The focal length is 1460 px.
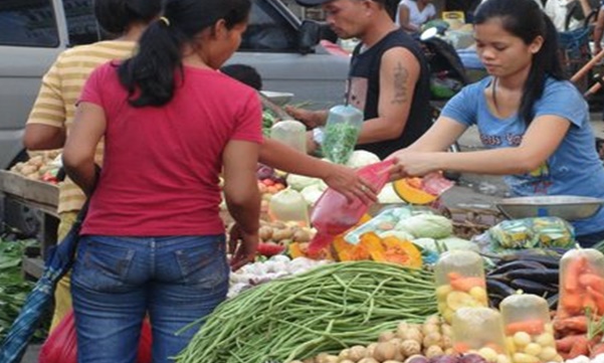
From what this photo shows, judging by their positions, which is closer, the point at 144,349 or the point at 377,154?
the point at 144,349

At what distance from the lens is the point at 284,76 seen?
34.5 ft

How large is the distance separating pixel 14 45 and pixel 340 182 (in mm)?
4859

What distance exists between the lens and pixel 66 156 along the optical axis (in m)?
4.47

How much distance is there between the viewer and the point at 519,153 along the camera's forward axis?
16.6ft

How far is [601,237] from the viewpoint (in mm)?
5403

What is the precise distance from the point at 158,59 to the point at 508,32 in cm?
139

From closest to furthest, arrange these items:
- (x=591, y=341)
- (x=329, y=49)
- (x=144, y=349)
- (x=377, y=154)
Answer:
1. (x=591, y=341)
2. (x=144, y=349)
3. (x=377, y=154)
4. (x=329, y=49)

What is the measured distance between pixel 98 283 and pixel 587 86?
1366 centimetres

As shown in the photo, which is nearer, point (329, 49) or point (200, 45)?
point (200, 45)

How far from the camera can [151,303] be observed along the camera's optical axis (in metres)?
4.64

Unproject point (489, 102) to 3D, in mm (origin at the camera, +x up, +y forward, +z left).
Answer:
(294, 5401, -697)

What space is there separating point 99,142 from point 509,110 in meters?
1.52

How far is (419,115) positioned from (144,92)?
271cm

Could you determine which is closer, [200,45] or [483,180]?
[200,45]

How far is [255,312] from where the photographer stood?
14.7 ft

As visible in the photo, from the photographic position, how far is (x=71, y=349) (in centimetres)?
500

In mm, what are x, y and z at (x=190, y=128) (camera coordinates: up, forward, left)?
(160, 4381, 335)

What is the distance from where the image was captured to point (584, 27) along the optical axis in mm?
16941

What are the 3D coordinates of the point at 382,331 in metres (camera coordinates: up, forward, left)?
(-0.45, 4.41, -0.24)

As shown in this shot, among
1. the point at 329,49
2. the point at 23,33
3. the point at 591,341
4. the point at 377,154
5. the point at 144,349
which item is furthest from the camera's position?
the point at 329,49

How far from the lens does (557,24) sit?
57.1 ft

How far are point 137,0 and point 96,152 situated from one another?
537mm
